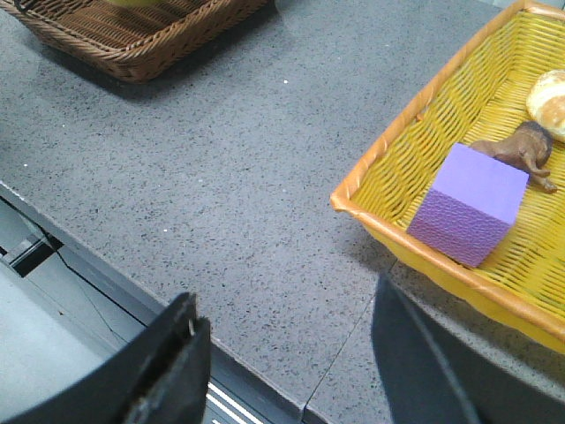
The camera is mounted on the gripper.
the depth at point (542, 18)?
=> ~48.0 cm.
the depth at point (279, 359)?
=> ~31.0 cm.
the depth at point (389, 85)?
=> ~51.8 cm.
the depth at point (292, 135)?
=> ~45.8 cm.
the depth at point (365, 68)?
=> ~53.9 cm.
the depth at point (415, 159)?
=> ~38.8 cm.
